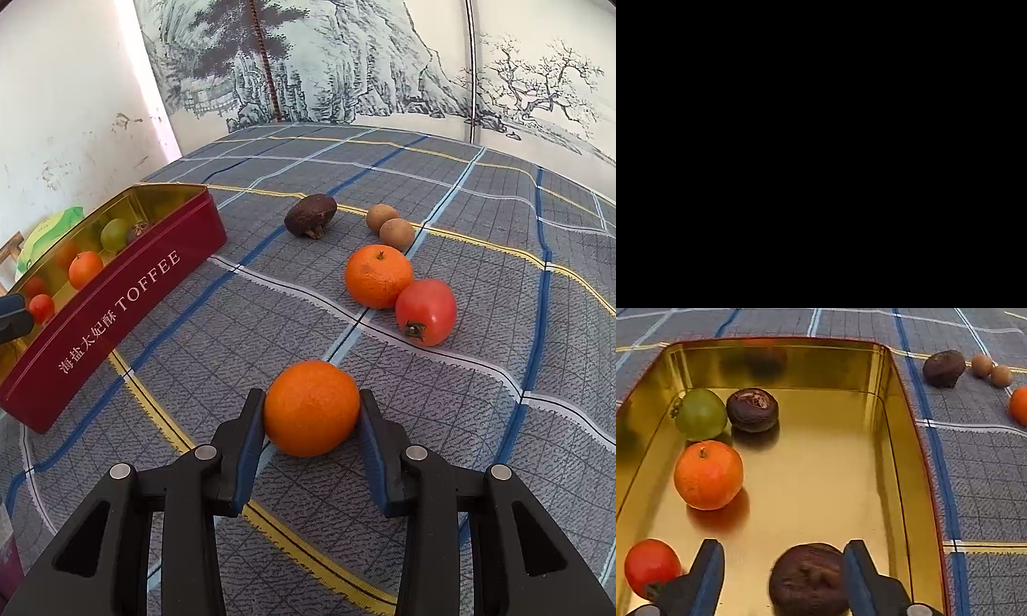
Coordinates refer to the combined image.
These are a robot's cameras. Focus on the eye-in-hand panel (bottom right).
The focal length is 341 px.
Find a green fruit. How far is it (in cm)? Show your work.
Location: (701, 414)
Edges: (673, 419), (725, 409)
Size in pixels = √((725 − 673)² + (419 − 409)²) = 53 px
Physical size ≈ 3.7 cm
Distance = focal length × physical size / size in pixels = 341 × 3.7 / 53 = 23.8 cm
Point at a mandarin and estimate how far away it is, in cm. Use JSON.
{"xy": [707, 474], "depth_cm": 18.2}
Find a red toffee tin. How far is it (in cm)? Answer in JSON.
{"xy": [908, 440], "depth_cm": 18.4}
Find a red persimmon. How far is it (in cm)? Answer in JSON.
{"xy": [652, 566], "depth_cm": 14.5}
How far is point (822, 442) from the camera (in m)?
0.238
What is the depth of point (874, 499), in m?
0.204
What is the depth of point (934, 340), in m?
0.348
